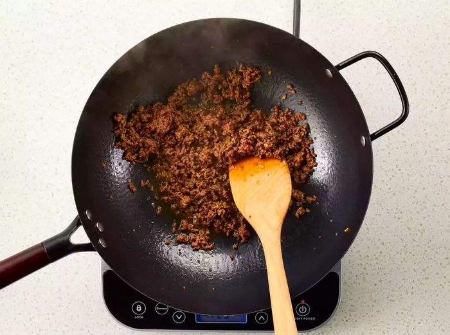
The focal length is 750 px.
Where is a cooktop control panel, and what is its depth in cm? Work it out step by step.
Position in the image: (181, 319)
Endpoints: (108, 308), (335, 308)
Size in the image = 335 - 108 = 227 px
Actual size: about 27.5 cm
Depth = focal length * actual size / size in the image = 750 * 27.5 / 227 = 90.9 cm
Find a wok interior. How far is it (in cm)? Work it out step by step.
Position in the image: (152, 230)
Endpoints: (96, 245), (348, 89)
Size in the image = sqrt((348 - 96)^2 + (245 - 89)^2) = 296 px
Actual size: about 36.1 cm
Depth = focal length * actual size / size in the image = 750 * 36.1 / 296 = 91.5 cm
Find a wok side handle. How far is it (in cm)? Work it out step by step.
Position in the image: (395, 81)
Endpoints: (364, 51), (400, 124)
Size in the image = sqrt((400 - 364)^2 + (124 - 51)^2) = 81 px
Actual size: about 9.2 cm
Depth = focal length * actual size / size in the image = 750 * 9.2 / 81 = 85.2 cm
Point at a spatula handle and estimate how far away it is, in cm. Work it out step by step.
Position in the image: (279, 289)
Endpoints: (270, 239), (287, 334)
Size in the image = sqrt((287 - 270)^2 + (334 - 239)^2) = 97 px
Actual size: about 10.5 cm
Depth = focal length * actual size / size in the image = 750 * 10.5 / 97 = 81.2 cm
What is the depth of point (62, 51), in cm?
98.2
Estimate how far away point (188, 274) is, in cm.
92.0
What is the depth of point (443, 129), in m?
0.955
